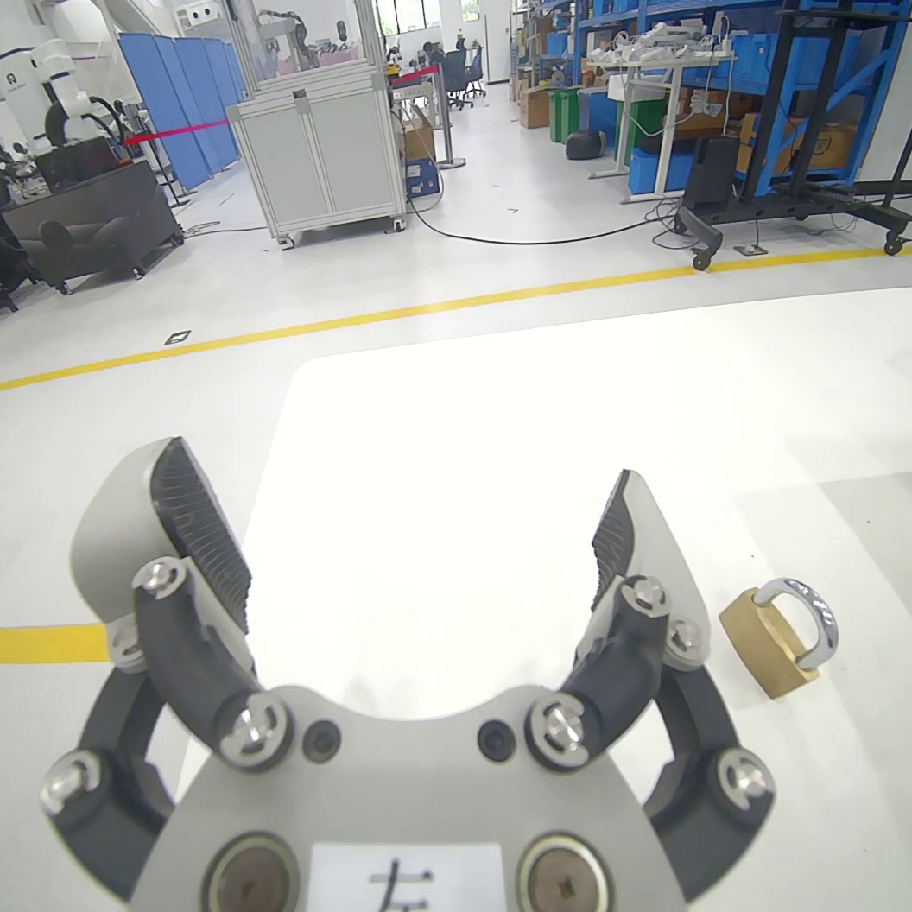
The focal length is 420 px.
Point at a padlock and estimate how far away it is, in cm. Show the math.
Location: (759, 631)
Edges: (760, 589), (811, 679)
Span in the image = √((811 − 760)² + (679 − 589)²) = 103 px
Real span ≈ 4.5 cm
Depth = focal length × real span ÷ span in the image = 420 × 4.5 ÷ 103 = 18.3 cm
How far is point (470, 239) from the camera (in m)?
2.545
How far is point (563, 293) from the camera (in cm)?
191.5
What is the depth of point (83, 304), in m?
2.926
